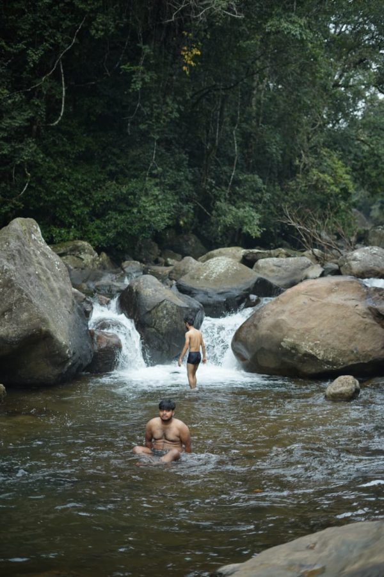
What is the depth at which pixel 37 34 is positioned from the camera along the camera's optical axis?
2097 cm

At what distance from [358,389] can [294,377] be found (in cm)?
189

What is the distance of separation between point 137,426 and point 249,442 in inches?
66.7

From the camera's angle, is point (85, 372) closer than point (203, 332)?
Yes

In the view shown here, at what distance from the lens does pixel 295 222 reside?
28.5m

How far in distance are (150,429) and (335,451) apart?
220 centimetres

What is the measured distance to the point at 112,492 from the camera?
20.7 feet

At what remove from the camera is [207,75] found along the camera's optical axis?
2628 centimetres

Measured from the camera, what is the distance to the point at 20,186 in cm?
2202

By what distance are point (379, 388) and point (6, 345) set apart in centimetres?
644

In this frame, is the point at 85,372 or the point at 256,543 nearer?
the point at 256,543

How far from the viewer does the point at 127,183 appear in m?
24.2

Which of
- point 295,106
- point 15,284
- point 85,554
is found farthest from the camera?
point 295,106

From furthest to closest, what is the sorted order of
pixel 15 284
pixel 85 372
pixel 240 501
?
pixel 85 372, pixel 15 284, pixel 240 501

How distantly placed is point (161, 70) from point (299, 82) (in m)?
6.32

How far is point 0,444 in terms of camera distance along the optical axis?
7.95 metres

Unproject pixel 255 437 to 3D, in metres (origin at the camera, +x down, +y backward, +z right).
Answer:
(1.93, -8.52, 0.82)

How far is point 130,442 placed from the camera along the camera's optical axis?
27.2 feet

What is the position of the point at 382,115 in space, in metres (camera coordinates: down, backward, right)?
(-8.80, -33.47, 9.72)

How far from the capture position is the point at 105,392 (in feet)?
37.8

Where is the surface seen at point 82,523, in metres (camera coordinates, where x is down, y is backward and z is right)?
(1.95, -5.45, -0.91)

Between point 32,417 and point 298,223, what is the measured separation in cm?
2044

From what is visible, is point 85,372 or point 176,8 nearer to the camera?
point 85,372
